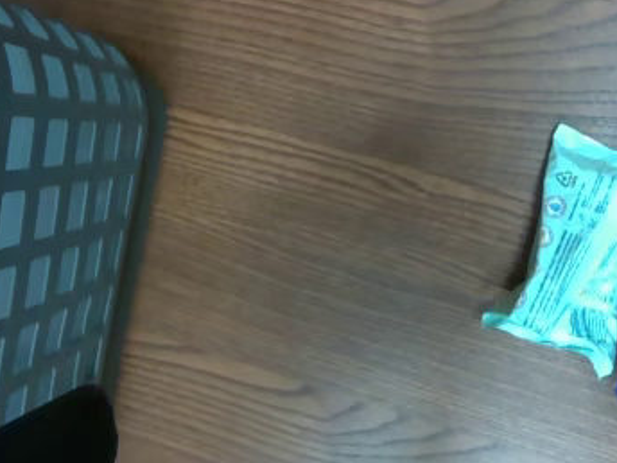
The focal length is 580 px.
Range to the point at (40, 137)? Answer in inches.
11.4 inches

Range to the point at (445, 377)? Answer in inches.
14.8 inches

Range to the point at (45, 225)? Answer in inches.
12.2 inches

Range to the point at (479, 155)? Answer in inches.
13.7 inches

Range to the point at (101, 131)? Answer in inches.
13.2 inches

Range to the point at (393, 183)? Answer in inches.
14.6 inches

